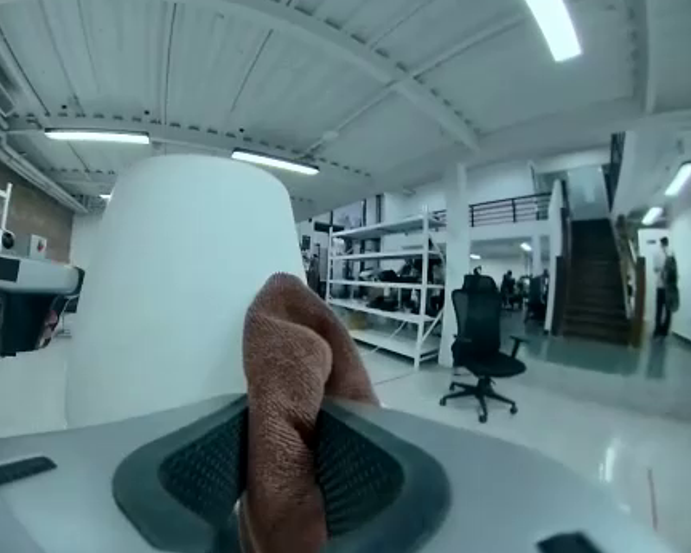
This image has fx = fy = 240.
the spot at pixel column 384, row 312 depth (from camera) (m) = 3.29
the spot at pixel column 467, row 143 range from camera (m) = 2.61
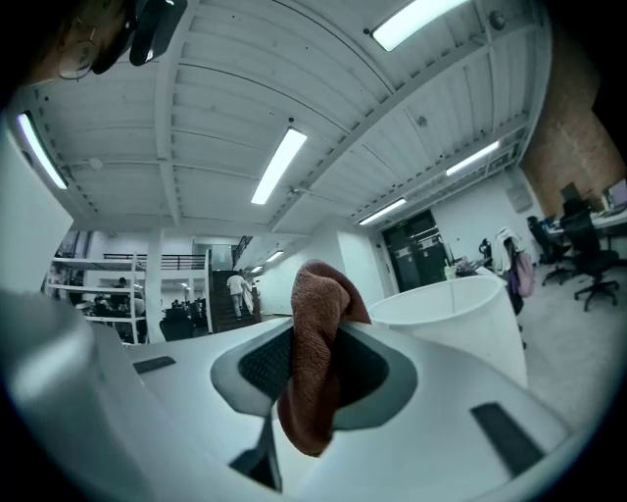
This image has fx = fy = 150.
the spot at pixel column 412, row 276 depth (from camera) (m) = 4.00
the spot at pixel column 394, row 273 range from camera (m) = 4.41
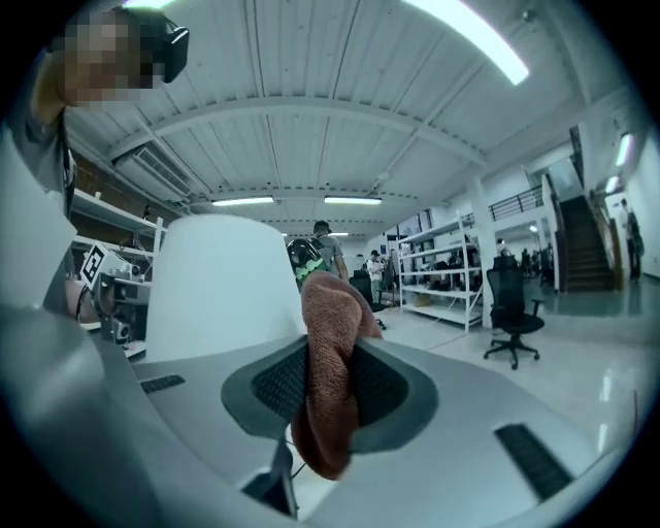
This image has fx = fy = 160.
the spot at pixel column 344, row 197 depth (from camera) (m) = 2.89
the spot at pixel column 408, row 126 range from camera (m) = 1.39
